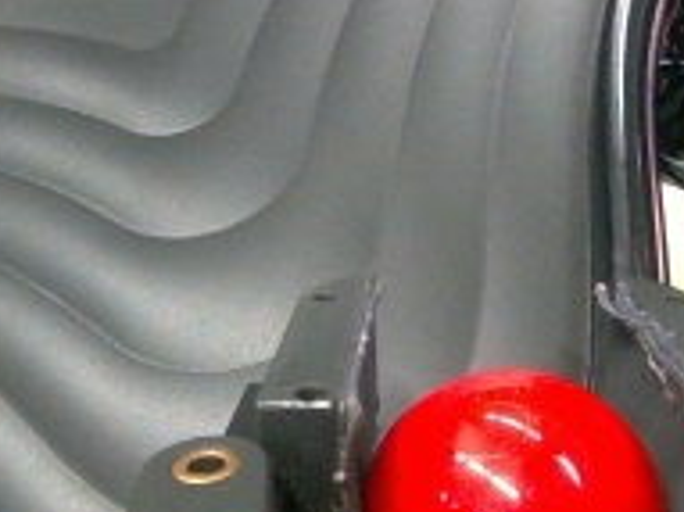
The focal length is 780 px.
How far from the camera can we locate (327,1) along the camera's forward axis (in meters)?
0.202

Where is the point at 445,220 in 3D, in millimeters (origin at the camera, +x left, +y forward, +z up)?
(-22, 164, 7)

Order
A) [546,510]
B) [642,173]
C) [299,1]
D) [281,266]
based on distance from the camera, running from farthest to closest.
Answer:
[299,1]
[281,266]
[642,173]
[546,510]

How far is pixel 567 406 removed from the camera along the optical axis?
8.3cm

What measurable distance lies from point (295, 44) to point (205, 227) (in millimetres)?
53

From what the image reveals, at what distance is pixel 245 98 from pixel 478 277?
0.253ft

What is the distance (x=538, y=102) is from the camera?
0.556 ft

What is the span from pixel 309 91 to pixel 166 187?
0.134ft

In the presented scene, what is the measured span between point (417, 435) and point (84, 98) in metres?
0.153

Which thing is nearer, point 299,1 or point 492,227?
point 492,227

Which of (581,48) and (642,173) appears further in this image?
(581,48)

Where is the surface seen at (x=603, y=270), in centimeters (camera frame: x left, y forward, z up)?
(-4.7, 13.5, -0.3)

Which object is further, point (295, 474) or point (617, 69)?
point (617, 69)

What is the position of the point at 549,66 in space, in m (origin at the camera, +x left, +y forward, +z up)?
(-0.046, 0.173, 0.042)

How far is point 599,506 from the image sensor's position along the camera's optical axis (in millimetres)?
74

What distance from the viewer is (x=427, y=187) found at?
0.555 ft

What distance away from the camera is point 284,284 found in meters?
0.168

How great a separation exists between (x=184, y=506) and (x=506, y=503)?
0.031m

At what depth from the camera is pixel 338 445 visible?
74 mm

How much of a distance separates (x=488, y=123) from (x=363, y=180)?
0.100ft

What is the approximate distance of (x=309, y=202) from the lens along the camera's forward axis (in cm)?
17.7

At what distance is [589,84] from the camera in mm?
166

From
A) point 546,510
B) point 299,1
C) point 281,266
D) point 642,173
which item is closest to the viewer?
point 546,510
